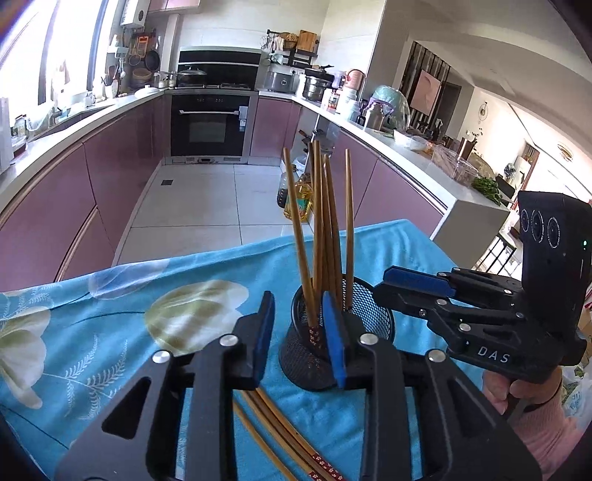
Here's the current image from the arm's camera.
Tell me whether the surface at (314, 85) is closer to the camera than the surface at (262, 154). -> Yes
Check whether the surface at (246, 175) lies at a greater depth than the surface at (277, 357). -> Yes
Of the surface at (252, 297) and the surface at (242, 169), which is a longer way from the camera? -> The surface at (242, 169)
how far is the surface at (242, 169) from the surface at (336, 362) in real life -> 7.5 ft
need distance the surface at (277, 357) to the surface at (314, 85) -> 6.7 ft
